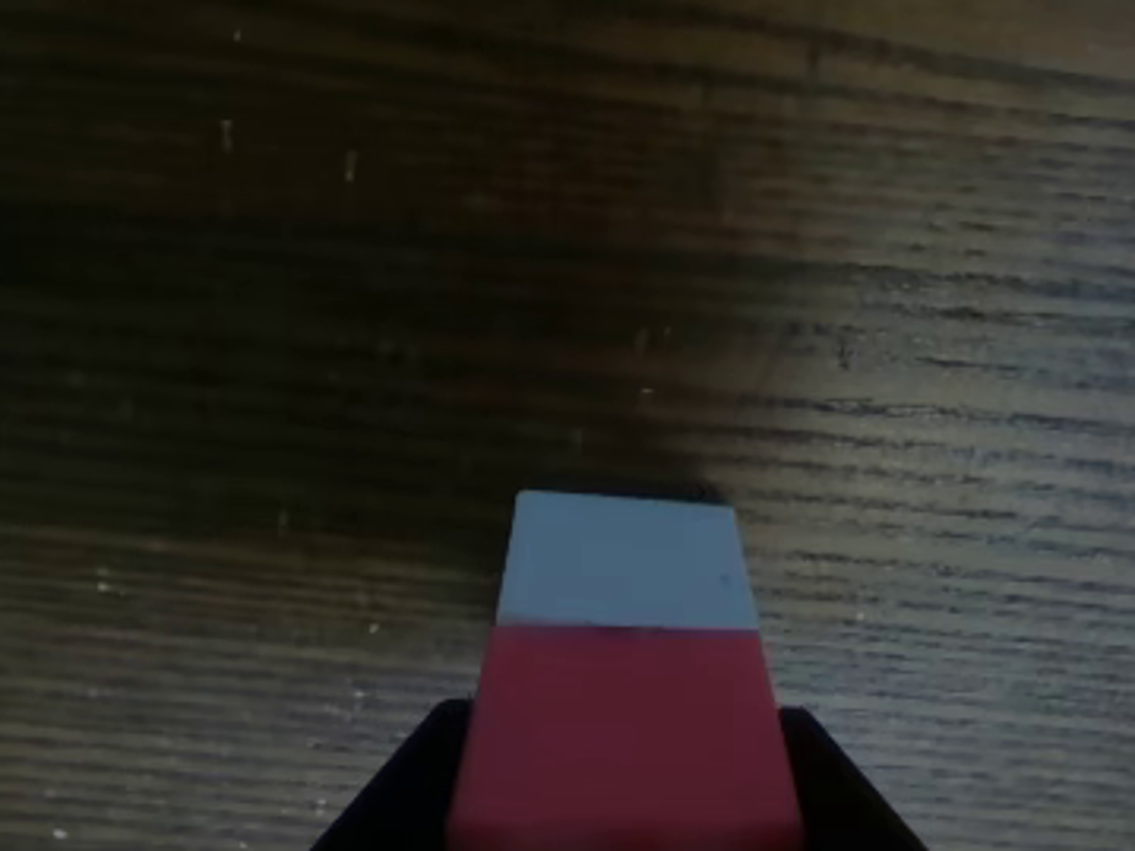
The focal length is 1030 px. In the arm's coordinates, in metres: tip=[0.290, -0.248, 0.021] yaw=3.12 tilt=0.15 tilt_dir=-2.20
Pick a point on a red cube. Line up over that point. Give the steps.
Red cube: at (624, 719)
Going straight down, the gripper lands at: (612, 767)
Gap right in the picture ≈ 0.001 m
Gap up in the picture ≈ 0.011 m
Picture right, in the arm's axes = (cos(yaw), sin(yaw)) = (cos(3.12), sin(3.12)) = (-1.000, 0.022)
Picture up, in the arm's axes = (-sin(yaw), cos(yaw)) = (-0.022, -1.000)
Move = gap right × picture right + gap up × picture up = 0.001 × (-1.000, 0.022) + 0.011 × (-0.022, -1.000) = (-0.001, -0.011) m
Target = tip + move = (0.290, -0.248) + (-0.001, -0.011) = (0.289, -0.259) m
Length of the move = √((-0.001)² + (-0.011)²) = 0.011 m
Already lined up (within 0.02 m)? 0.011 < 0.02, so yes
